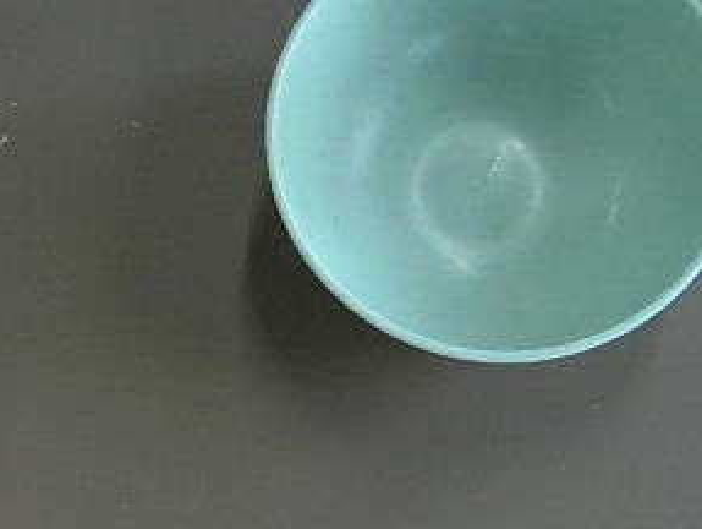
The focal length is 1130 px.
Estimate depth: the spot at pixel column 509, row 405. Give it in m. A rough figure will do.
around 0.37 meters
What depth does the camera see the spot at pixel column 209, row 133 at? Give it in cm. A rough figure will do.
around 39 centimeters
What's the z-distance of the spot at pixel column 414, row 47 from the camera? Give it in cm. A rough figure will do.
around 37 centimeters
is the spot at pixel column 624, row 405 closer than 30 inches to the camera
yes
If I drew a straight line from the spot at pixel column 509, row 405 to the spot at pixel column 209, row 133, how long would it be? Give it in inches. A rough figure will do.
around 5 inches
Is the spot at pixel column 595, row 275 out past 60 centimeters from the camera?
no
